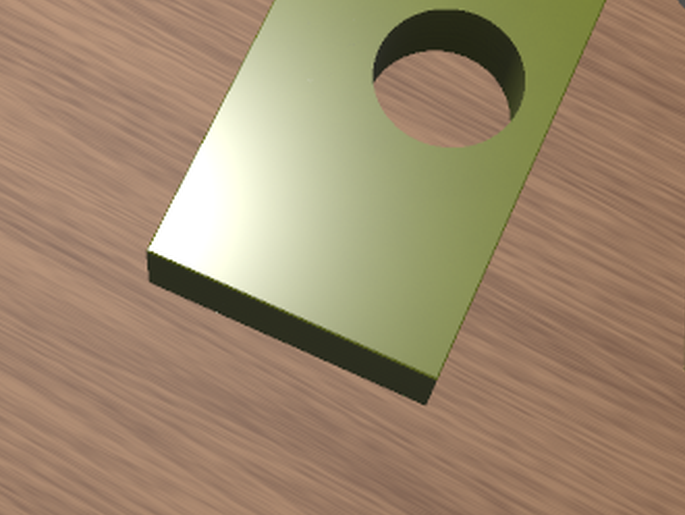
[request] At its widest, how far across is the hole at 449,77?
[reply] 4 centimetres
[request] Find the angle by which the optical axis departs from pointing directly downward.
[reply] 20°
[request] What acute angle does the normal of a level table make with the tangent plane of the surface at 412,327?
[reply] 90°
